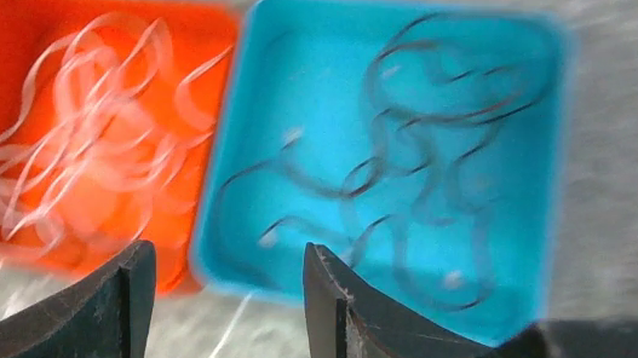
> How far is the orange tray at (34,16) from where the fingertips are?
320 millimetres
